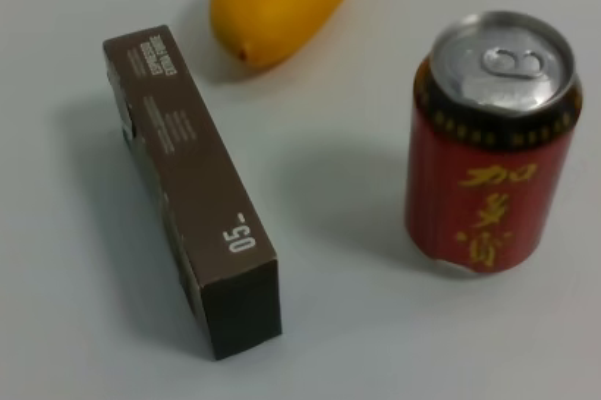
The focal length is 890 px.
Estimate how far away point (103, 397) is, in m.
0.39
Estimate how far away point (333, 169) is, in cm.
46.4
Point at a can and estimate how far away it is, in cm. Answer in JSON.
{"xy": [493, 145], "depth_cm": 33.9}
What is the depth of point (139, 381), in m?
0.39
